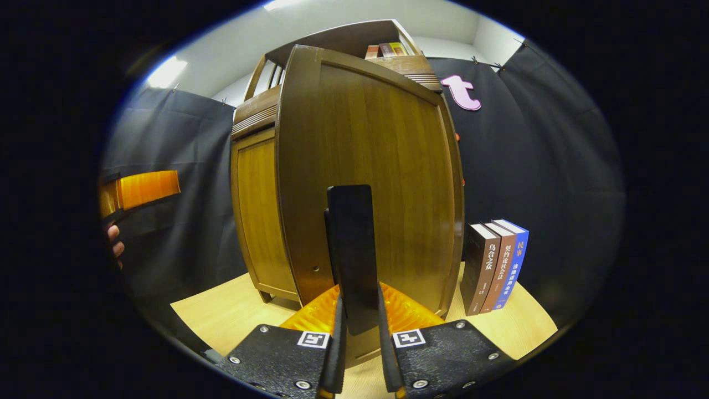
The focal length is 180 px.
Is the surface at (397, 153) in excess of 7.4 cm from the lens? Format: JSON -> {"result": true}
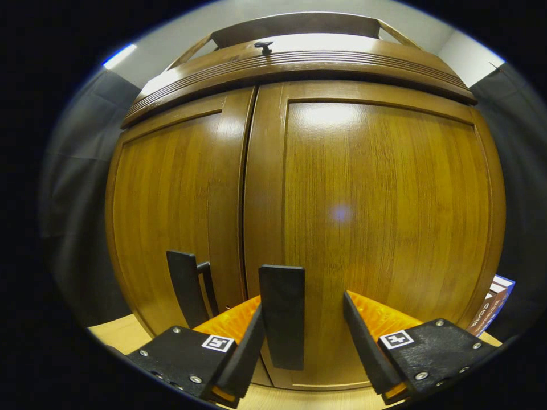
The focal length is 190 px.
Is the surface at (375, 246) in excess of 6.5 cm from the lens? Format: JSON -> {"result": true}
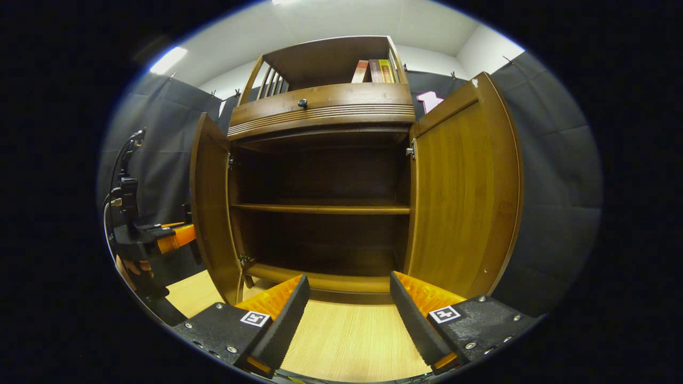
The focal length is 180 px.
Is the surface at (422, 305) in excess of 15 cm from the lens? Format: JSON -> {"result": false}
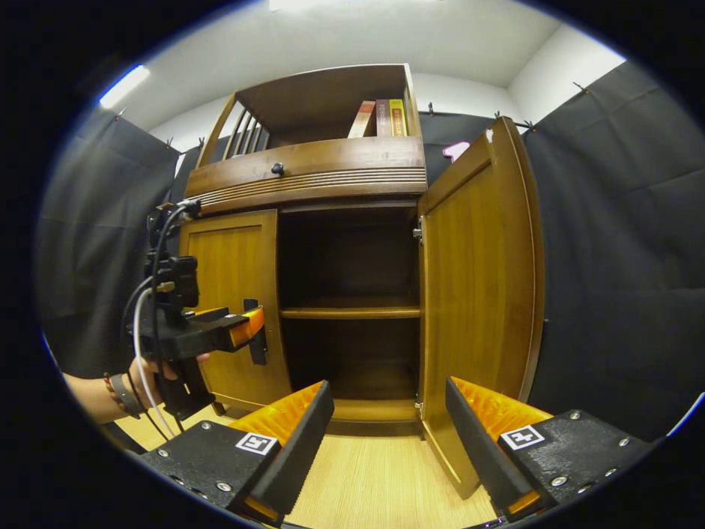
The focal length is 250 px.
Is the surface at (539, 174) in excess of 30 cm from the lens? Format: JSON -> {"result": true}
